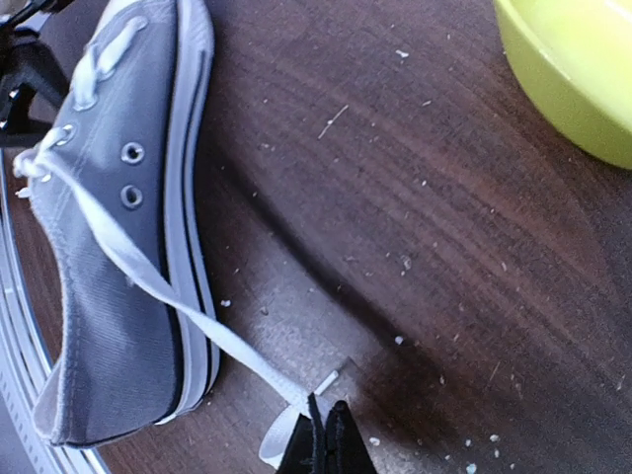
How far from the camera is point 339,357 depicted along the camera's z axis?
4.67 inches

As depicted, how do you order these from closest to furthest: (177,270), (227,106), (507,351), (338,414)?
(338,414), (507,351), (177,270), (227,106)

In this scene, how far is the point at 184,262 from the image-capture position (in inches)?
5.08

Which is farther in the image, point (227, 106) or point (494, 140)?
point (227, 106)

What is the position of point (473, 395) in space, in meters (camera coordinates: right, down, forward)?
(0.055, 0.057, 0.102)

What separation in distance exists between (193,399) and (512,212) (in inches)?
5.66

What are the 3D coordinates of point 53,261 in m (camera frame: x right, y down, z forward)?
(-0.188, 0.018, 0.183)

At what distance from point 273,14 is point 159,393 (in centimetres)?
18.6

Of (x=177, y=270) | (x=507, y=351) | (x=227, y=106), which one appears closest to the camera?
(x=507, y=351)

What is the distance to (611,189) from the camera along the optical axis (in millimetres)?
95

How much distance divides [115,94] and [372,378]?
0.511ft

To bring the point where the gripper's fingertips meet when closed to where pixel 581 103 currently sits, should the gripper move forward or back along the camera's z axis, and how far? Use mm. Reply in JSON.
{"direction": "back", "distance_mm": 30}

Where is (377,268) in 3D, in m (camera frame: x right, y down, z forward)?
(0.020, 0.012, 0.119)

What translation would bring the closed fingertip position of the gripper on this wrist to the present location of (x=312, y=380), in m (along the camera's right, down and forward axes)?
(-0.005, 0.001, 0.028)

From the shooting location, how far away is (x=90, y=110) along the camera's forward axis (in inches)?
4.38

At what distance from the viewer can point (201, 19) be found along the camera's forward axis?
0.145m

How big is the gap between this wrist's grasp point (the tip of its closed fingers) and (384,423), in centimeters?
3.2

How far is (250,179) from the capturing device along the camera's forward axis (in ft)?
0.461

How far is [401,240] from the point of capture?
0.118 meters

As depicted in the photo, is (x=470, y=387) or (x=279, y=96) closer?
(x=470, y=387)

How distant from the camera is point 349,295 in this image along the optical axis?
121 millimetres

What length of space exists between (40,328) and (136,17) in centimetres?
22.2

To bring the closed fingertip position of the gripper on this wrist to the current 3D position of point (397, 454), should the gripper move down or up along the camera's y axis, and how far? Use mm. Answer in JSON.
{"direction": "down", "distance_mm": 29}

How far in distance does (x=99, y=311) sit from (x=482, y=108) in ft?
0.512

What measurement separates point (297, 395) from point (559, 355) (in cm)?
9.9

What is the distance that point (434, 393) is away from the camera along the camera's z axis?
10.6 cm

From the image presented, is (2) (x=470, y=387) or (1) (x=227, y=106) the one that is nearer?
(2) (x=470, y=387)
